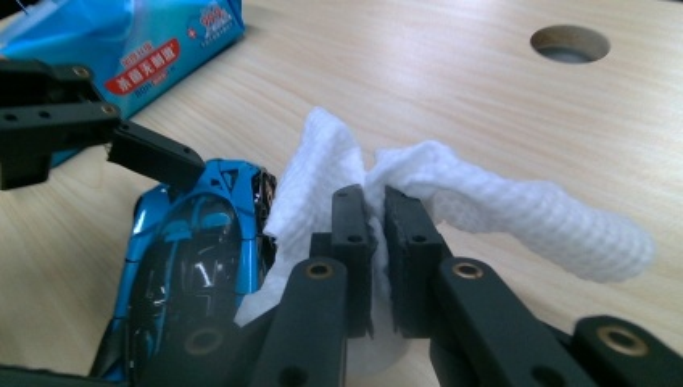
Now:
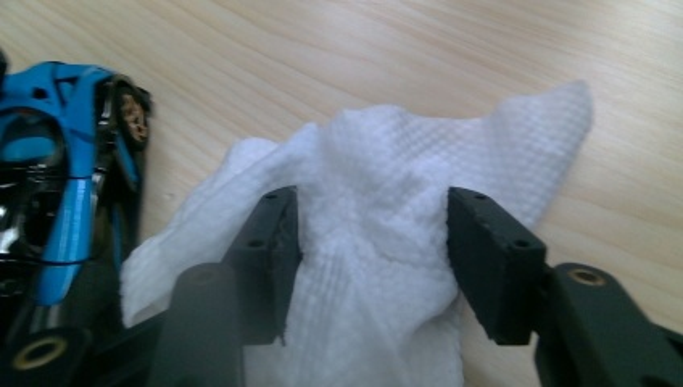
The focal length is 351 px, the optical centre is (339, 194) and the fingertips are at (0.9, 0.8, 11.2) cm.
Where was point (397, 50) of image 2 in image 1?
[454, 138]
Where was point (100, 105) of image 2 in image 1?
[256, 191]
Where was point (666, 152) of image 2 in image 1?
out of view
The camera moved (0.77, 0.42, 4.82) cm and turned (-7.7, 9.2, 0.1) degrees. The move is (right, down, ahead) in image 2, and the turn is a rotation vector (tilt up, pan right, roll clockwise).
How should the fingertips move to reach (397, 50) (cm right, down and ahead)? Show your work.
Match in image 1: (454, 138)
Lens distortion: small
With the camera's turn undone = (454, 138) rotated by (7.7, -9.2, -0.1) degrees = (397, 91)
Parallax in y = 91 - 50 = 41 px
Pixels from centre = 91 - 194 = -103 px
Depth = (focal length * move down - pixels from centre * move ahead) / parallax = (351 * 0.42 - (-103) * 4.82) / 41 = (147.42 - (-496.46)) / 41 = 643.88 / 41 = 15.7 cm
Right of the camera = (x - centre x) * depth / focal length = (397 - 339) * 15.7 / 351 = 2.6 cm
Down from the camera = (y - centre y) * depth / focal length = (50 - 194) * 15.7 / 351 = -6.4 cm
From the fingertips = (right, down, depth) - fingertips = (2.6, -6.4, 15.7) - (0.9, 0.8, 11.2) = (1.7, -7.2, 4.5) cm
Between the fingers? no
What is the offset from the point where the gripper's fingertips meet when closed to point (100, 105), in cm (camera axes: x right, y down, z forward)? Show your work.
Match in image 1: (256, 191)
Lens distortion: small
With the camera's turn undone = (256, 191) rotated by (7.7, -9.2, -0.1) degrees = (192, 142)
Parallax in x = 192 - 100 = 92 px
Pixels from centre = 192 - 339 = -147 px
Depth = (focal length * move right - pixels from centre * move ahead) / parallax = (351 * 0.77 - (-147) * 4.82) / 92 = (270.27 - (-708.54)) / 92 = 978.81 / 92 = 10.6 cm
Right of the camera = (x - centre x) * depth / focal length = (100 - 339) * 10.6 / 351 = -7.2 cm
Down from the camera = (y - centre y) * depth / focal length = (105 - 194) * 10.6 / 351 = -2.7 cm
From the fingertips = (right, down, depth) - fingertips = (-7.2, -2.7, 10.6) - (0.9, 0.8, 11.2) = (-8.1, -3.5, -0.6) cm
Between the fingers? no
